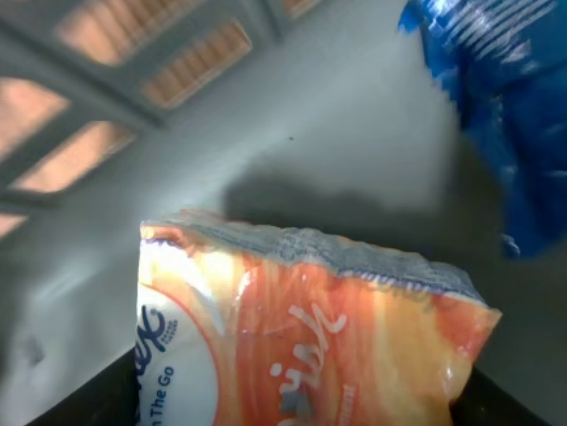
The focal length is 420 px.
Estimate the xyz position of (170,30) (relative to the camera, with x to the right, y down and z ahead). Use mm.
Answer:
(-22, -36, 82)

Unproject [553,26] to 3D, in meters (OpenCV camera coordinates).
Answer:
(0.053, -0.037, 0.081)

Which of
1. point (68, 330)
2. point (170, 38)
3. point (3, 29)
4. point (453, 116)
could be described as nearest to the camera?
point (3, 29)

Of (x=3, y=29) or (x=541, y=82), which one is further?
(x=541, y=82)

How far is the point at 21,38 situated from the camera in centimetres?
6.5

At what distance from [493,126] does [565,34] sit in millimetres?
21

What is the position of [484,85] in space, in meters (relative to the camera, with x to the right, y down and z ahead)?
(0.042, -0.027, 0.088)

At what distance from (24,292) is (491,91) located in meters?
0.14

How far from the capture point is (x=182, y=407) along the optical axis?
7.3 cm

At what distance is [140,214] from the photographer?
0.12 m

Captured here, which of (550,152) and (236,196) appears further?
(236,196)

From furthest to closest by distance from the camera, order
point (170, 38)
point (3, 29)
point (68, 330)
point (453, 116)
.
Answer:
point (68, 330), point (453, 116), point (170, 38), point (3, 29)

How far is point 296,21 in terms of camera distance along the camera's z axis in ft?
0.33

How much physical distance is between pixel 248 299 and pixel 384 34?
0.07m

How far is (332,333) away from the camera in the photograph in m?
0.07

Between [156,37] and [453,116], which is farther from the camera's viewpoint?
[453,116]

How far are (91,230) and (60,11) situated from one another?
7.1 centimetres

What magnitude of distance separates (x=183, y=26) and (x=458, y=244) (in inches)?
3.24

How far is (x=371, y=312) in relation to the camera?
70mm

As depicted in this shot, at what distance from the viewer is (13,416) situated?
0.13 metres

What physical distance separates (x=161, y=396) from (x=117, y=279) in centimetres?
5.8

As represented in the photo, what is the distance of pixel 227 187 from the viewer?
0.12 metres

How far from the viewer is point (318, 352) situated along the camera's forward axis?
7.1cm
